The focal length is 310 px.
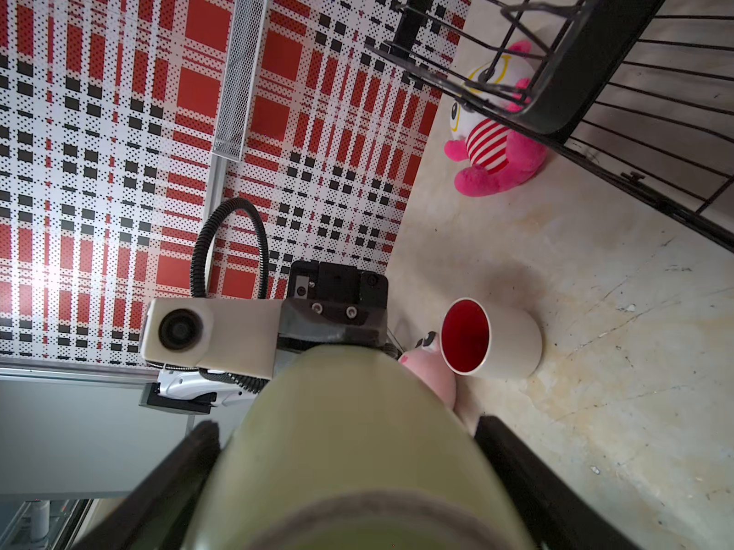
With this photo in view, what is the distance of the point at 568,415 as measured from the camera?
1.080 ft

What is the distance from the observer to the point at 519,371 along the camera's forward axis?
14.16 inches

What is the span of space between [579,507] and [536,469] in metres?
0.011

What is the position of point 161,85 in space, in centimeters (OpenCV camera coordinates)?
(-39.9, -34.2, 56.3)

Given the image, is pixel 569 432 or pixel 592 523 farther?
pixel 569 432

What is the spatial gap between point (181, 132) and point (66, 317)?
1.537ft

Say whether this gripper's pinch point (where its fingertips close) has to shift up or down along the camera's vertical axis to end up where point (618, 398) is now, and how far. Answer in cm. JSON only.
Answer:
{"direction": "down", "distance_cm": 5.4}

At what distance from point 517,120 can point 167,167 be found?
0.699 meters

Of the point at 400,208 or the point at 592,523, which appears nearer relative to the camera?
the point at 592,523

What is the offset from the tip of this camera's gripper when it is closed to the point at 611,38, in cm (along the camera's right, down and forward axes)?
(8.5, -12.1, 0.9)

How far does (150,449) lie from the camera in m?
0.844

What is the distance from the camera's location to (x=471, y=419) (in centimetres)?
44.0

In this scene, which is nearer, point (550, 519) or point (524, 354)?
point (550, 519)

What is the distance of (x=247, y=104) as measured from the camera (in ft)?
1.868

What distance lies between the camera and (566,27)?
106 mm

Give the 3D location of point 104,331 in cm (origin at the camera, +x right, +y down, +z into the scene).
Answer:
(-61.5, 12.2, 67.9)

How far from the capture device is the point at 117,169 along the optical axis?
0.585 metres

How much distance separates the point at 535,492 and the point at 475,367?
317 mm

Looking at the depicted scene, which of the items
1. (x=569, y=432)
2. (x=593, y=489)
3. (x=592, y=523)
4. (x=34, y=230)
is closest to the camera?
(x=592, y=523)

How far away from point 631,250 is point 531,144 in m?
0.148

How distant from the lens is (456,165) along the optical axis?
1.899 feet

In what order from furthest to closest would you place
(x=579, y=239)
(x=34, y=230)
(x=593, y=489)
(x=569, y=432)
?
(x=34, y=230) > (x=579, y=239) > (x=569, y=432) > (x=593, y=489)

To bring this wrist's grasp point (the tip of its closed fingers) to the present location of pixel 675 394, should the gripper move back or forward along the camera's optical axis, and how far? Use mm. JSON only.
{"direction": "forward", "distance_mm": 166}

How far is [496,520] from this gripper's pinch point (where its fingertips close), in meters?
0.045

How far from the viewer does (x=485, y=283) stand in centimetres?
46.4

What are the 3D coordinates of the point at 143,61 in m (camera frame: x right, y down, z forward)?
(-0.420, -0.373, 0.542)

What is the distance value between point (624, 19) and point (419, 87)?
0.712 m
